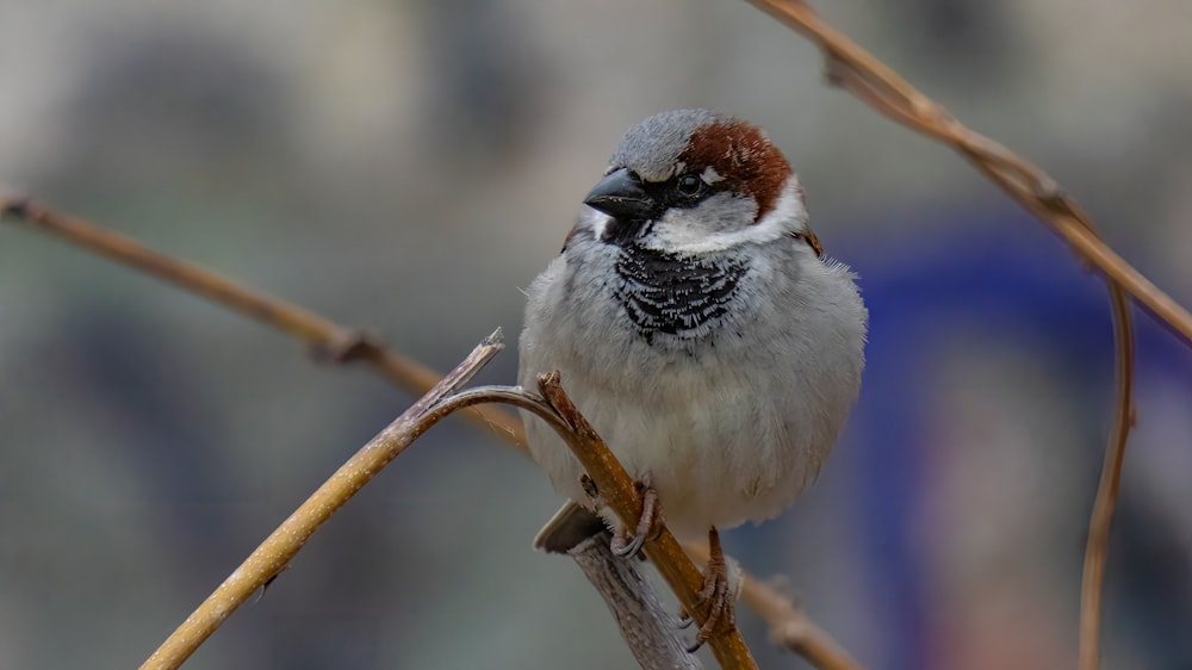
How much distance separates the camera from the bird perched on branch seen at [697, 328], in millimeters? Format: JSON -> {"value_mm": 365}
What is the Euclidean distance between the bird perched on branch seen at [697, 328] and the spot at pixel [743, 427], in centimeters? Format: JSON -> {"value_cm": 2.2}
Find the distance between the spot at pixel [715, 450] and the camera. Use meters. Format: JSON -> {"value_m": 0.370}
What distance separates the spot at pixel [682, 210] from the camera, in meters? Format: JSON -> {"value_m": 0.377}
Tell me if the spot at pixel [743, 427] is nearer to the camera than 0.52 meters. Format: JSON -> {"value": true}
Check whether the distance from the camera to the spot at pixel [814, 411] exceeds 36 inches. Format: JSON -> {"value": false}
